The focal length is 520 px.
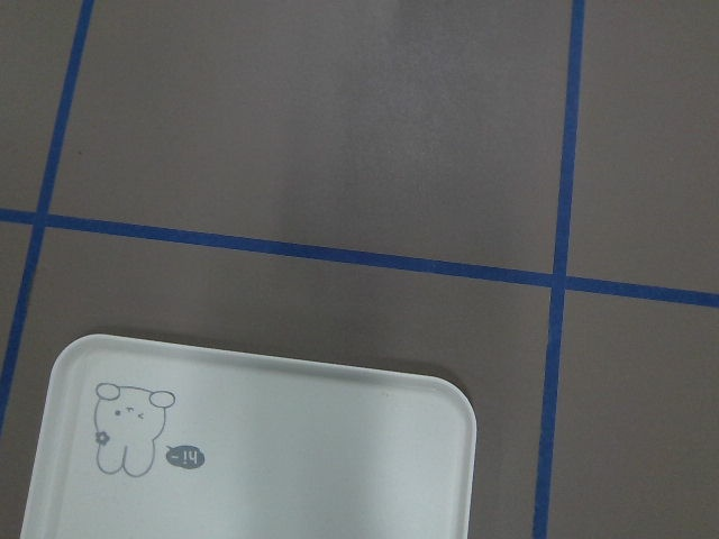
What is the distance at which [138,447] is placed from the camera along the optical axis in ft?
1.243

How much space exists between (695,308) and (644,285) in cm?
4.0

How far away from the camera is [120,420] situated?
0.382 meters

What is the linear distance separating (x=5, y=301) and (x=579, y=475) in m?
0.448

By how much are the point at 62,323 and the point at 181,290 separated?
3.72 inches

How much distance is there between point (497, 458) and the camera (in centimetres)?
37.1

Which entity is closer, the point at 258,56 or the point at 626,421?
the point at 626,421

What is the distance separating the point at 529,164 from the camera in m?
0.400

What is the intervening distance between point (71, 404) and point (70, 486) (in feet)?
0.192

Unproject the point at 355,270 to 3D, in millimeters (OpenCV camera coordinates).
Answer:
(-3, 2, 394)

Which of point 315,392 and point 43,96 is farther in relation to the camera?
point 43,96

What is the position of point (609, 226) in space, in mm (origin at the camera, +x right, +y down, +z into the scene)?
(189, -31, 392)

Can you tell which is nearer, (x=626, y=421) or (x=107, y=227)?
(x=626, y=421)

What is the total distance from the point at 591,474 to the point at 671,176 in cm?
23.0

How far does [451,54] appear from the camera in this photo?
0.415 meters

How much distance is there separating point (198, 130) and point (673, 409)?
0.415 meters

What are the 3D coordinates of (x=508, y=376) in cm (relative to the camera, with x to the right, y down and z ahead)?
(10.9, 8.0, 37.9)

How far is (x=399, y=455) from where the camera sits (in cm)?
37.2

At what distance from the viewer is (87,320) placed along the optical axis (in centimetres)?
39.5

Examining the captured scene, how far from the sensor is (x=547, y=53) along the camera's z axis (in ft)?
1.352

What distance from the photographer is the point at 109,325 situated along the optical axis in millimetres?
394
